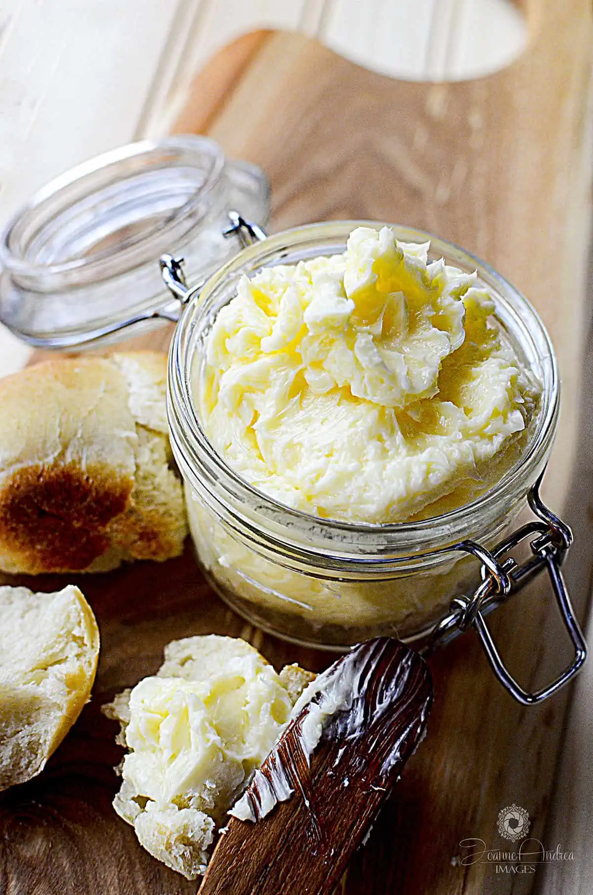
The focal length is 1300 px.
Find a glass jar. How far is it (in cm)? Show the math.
Pixel: (339, 554)
Edge pixels: (311, 640), (397, 228)
Apparent span = √((397 - 311)² + (640 - 228)²) = 421 px
Actual span ≈ 10.0 cm
Depth = focal length × actual span / apparent span = 1300 × 10.0 / 421 = 30.9 cm
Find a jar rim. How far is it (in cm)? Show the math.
Pixel: (302, 521)
Edge pixels: (167, 408), (557, 397)
Apparent span = √((557 - 167)² + (408 - 397)²) = 390 px
Actual span ≈ 9.0 cm
Depth = focal length × actual span / apparent span = 1300 × 9.0 / 390 = 30.0 cm
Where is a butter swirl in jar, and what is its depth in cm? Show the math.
Pixel: (356, 428)
Edge pixels: (291, 635), (413, 234)
Apparent span = √((413 - 291)² + (635 - 234)²) = 419 px
Actual span ≈ 9.5 cm
Depth = focal length × actual span / apparent span = 1300 × 9.5 / 419 = 29.5 cm
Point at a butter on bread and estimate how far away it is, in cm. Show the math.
Pixel: (198, 742)
Edge pixels: (148, 849), (243, 640)
Apparent span = √((243 - 148)² + (849 - 640)²) = 230 px
Actual span ≈ 5.4 cm
Depth = focal length × actual span / apparent span = 1300 × 5.4 / 230 = 30.5 cm
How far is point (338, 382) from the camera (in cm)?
28.5
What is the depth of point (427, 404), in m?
0.29
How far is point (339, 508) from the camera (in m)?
0.28
